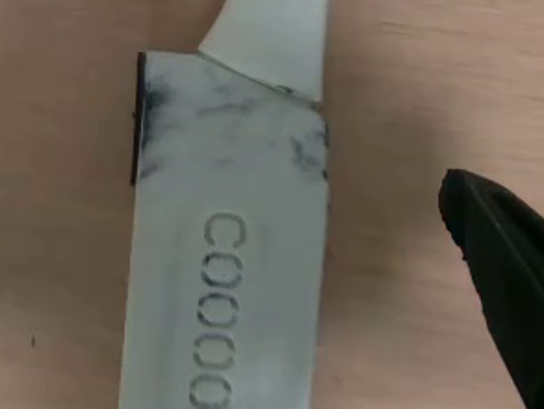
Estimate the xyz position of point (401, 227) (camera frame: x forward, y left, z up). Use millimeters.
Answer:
(169, -34, -6)

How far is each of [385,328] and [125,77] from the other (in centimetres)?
9.6

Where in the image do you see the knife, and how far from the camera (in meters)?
(229, 238), 0.143 meters

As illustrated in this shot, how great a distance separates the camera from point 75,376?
149 mm

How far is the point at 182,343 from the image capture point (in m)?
0.141

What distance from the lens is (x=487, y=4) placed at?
0.590ft

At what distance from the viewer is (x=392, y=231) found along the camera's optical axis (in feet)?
0.554

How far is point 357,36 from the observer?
172 mm

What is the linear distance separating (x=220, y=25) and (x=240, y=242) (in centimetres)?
5.3

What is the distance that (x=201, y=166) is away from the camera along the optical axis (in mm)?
143

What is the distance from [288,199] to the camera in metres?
0.145

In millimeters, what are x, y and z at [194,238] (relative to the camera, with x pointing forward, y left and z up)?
(143, 19, -8)

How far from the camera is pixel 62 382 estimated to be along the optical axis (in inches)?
5.84

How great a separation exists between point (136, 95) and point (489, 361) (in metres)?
0.115
